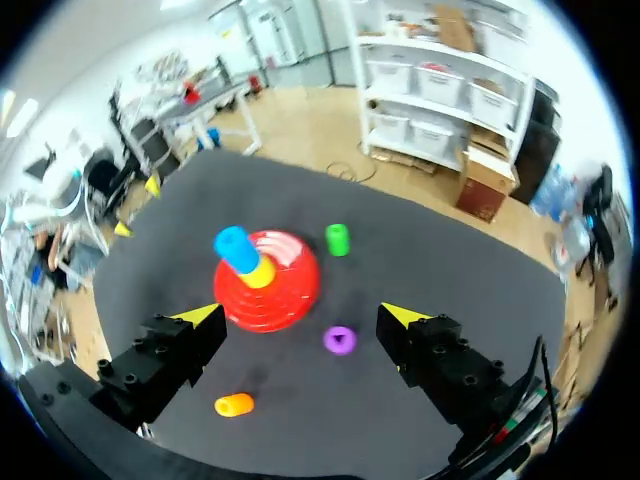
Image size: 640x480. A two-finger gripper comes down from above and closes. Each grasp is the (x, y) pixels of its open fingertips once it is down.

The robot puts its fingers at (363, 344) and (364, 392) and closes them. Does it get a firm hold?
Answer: No

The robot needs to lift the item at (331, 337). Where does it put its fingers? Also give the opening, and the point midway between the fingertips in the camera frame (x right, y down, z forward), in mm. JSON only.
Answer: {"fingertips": [[322, 351], [360, 331]], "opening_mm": 54, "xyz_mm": [41, 135, 237]}

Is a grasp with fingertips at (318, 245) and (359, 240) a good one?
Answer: Yes

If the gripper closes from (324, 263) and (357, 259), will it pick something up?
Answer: No

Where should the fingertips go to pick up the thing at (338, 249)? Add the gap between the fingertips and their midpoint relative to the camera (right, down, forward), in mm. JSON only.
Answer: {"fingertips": [[323, 244], [354, 241]], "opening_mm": 48, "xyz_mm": [47, 14, 322]}

